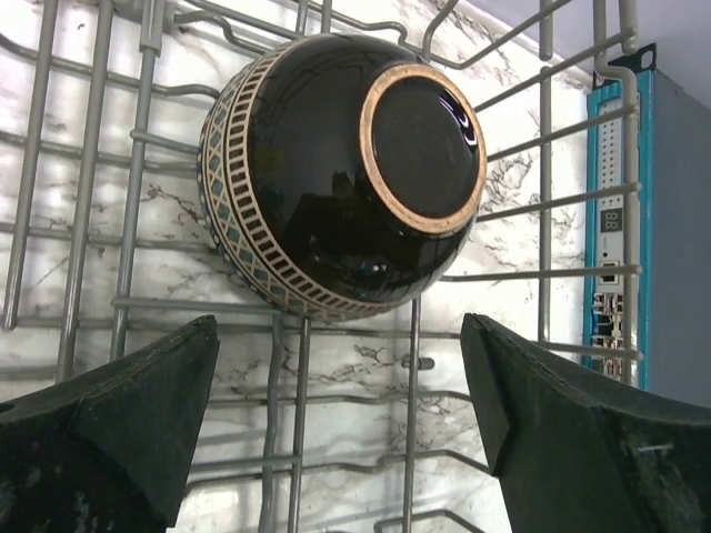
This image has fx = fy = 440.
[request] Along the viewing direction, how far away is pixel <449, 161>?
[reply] 14.2 cm.
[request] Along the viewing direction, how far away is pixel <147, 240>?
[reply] 15.8 cm.
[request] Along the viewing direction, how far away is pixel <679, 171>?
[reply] 29.8 cm.
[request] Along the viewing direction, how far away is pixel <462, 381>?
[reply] 24.1 cm.
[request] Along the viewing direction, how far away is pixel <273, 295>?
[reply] 15.0 cm.
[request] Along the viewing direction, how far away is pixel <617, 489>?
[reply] 6.4 cm.
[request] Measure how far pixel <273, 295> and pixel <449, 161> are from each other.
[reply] 7.4 cm.
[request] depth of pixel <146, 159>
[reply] 16.1 cm.
